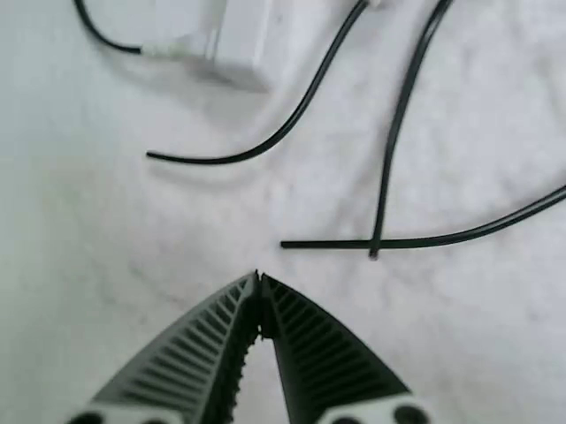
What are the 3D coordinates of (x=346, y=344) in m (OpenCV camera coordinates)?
(0.014, 0.030, 0.090)

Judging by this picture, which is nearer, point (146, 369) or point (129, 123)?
point (146, 369)

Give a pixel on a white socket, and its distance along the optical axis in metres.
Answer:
(240, 36), 0.158 metres

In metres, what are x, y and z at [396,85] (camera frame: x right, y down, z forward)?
(0.049, -0.056, 0.175)

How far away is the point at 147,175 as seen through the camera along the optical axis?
19.7cm

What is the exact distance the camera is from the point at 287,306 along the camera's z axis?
0.104 m

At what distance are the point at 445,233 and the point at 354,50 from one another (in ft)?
0.294

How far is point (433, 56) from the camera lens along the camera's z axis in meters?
0.172

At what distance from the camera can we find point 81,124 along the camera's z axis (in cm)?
20.5

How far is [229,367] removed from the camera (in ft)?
0.289

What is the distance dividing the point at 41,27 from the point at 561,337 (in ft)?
0.941

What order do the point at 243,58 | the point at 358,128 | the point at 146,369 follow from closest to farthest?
the point at 146,369 → the point at 243,58 → the point at 358,128

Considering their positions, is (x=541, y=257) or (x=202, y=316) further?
(x=541, y=257)

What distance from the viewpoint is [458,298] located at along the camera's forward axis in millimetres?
170

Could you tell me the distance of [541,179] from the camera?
0.164 metres

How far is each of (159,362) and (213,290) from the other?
10.6 centimetres

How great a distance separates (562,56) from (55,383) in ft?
0.918

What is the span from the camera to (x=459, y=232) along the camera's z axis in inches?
6.64
